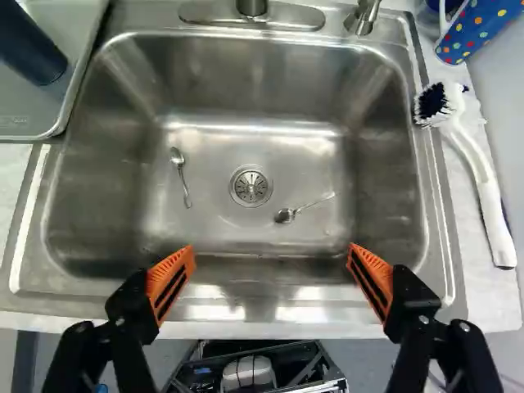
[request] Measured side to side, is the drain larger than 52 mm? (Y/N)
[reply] Y
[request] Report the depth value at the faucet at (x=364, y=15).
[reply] 322 mm
